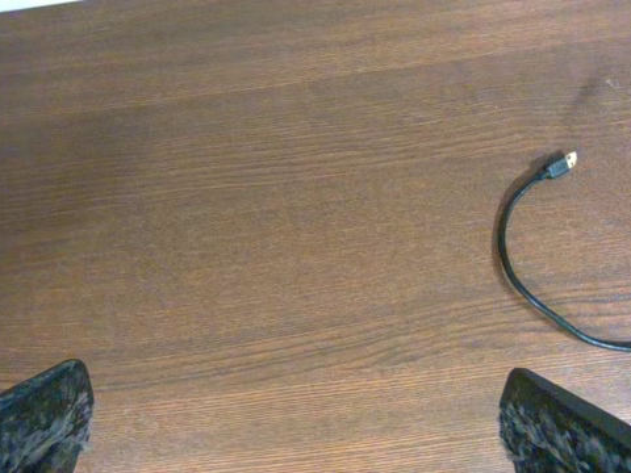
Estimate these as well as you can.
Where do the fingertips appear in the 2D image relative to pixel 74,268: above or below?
below
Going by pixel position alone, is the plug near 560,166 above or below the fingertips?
above
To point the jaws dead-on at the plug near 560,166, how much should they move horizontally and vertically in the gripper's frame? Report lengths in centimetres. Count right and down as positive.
+22.5, +3.5
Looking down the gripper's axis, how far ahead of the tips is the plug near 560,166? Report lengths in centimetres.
29.2
